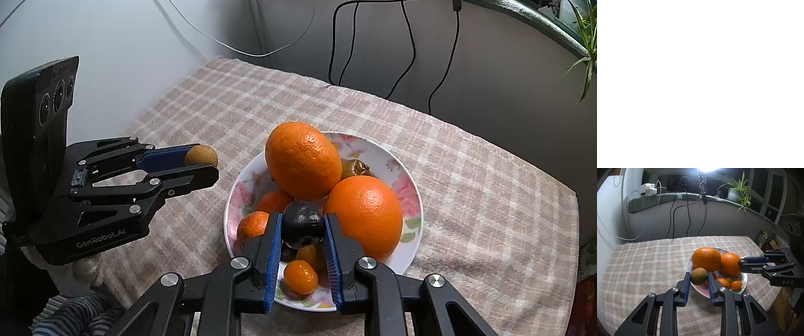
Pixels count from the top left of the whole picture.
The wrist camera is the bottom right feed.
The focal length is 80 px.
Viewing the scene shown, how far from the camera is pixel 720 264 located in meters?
0.195

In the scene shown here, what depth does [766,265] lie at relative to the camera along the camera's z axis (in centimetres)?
10.0

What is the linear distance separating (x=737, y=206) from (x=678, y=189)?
1.322 ft

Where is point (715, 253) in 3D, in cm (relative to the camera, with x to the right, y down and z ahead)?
(3.8, 0.0, 17.9)

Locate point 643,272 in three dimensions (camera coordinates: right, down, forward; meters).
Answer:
(-0.167, 0.057, 0.194)

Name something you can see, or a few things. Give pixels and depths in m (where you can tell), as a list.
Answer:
- checked cloth (648, 261): 0.227 m
- floral plate (744, 280): 0.191 m
- round brown fruit (698, 276): 0.107 m
- potted plant (738, 194): 0.391 m
- green packet (762, 237): 0.652 m
- white power strip (648, 190)

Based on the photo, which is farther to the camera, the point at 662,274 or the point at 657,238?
the point at 657,238

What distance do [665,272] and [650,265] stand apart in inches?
2.32

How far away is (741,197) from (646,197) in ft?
1.822

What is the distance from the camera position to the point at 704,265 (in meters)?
0.177

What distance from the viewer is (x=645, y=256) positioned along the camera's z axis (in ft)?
0.779

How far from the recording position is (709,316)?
13.8cm

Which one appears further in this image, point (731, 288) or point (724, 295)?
point (731, 288)

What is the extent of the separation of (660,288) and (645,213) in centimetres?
40.0

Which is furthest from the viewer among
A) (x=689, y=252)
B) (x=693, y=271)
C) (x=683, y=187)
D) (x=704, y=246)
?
(x=683, y=187)

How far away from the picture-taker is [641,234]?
0.394 metres

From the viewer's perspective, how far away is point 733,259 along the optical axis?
196 millimetres

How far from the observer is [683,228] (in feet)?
1.520
